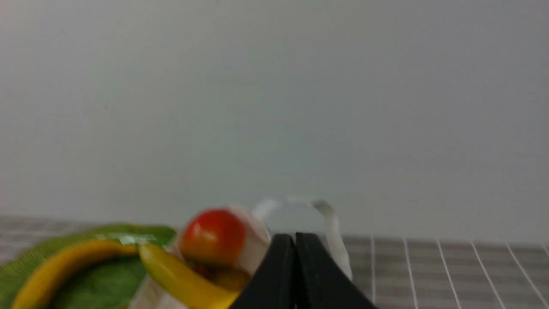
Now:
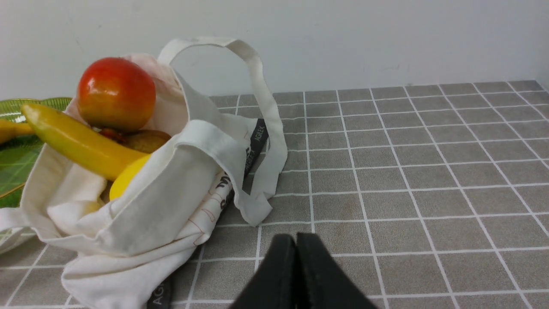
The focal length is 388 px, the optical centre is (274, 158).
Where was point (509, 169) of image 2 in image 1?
out of view
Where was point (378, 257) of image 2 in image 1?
out of view
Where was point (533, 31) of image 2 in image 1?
out of view
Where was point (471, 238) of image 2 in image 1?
out of view
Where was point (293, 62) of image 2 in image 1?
[363, 209]
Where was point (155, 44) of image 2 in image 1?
[243, 183]
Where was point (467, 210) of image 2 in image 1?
out of view
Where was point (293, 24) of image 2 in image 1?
[365, 178]
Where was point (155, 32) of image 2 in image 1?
[245, 174]
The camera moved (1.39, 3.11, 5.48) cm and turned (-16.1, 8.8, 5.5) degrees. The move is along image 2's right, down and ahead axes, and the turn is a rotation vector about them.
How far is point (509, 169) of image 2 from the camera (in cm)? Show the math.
Match in image 1: out of view, so can't triangulate
Estimated depth ~ 36.5 cm
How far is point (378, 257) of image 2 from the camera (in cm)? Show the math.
Match in image 1: out of view, so can't triangulate
Estimated depth ~ 28.7 cm
